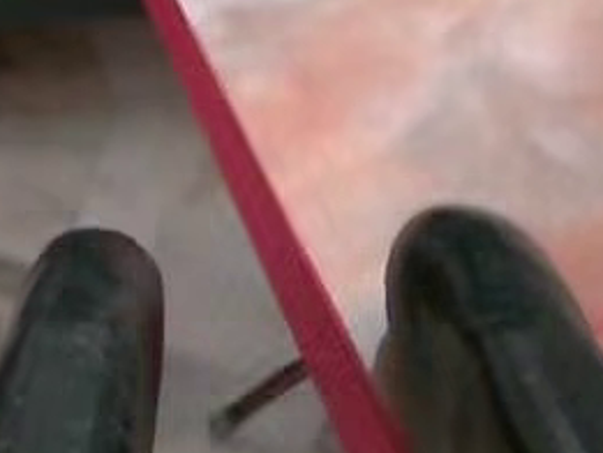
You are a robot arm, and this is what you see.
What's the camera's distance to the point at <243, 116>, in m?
0.159 meters
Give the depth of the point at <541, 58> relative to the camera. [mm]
178 millimeters
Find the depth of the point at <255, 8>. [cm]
19.1 centimeters
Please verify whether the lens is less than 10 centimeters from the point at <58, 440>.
yes
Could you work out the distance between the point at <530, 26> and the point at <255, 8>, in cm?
5.5 centimeters
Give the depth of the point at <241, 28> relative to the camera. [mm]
184 millimeters
